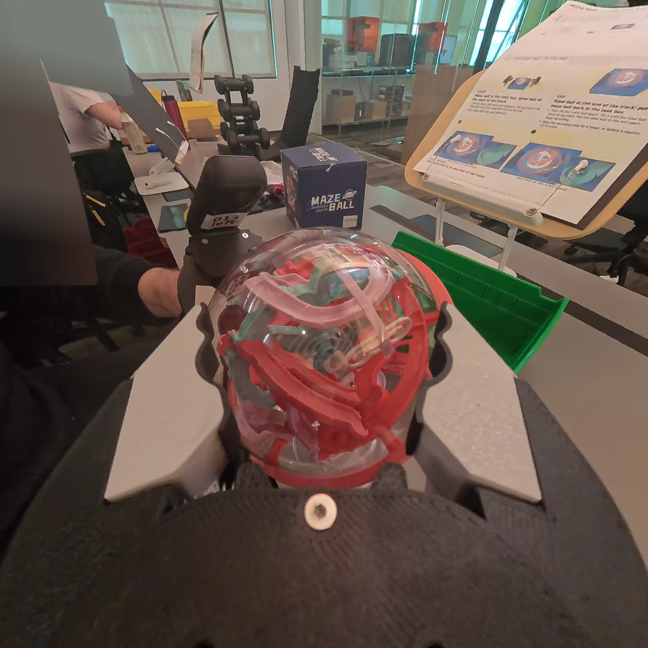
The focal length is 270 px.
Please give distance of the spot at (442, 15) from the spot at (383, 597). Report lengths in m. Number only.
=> 6.581
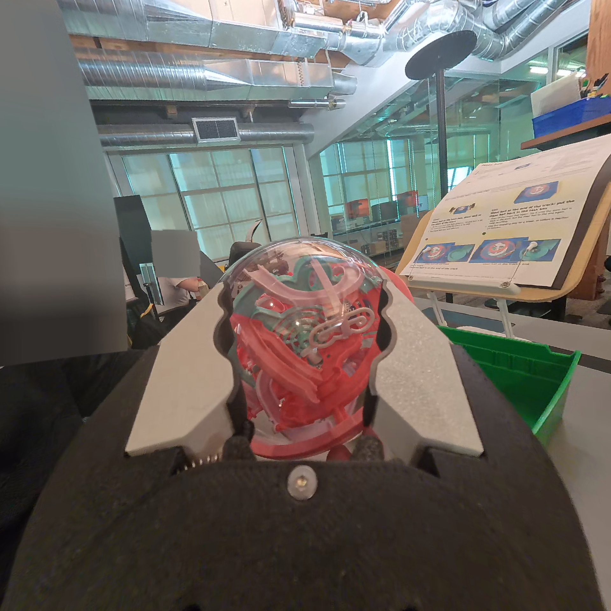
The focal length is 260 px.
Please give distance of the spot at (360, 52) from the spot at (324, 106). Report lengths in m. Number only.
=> 1.009
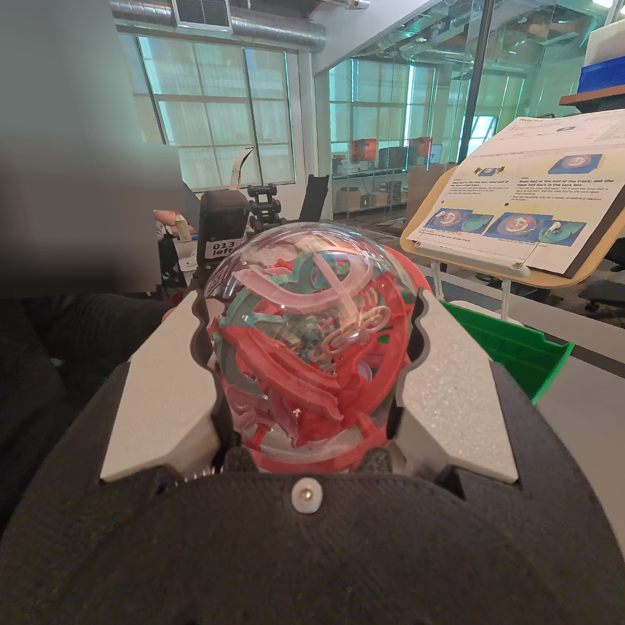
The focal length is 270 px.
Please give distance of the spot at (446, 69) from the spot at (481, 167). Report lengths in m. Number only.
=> 5.785
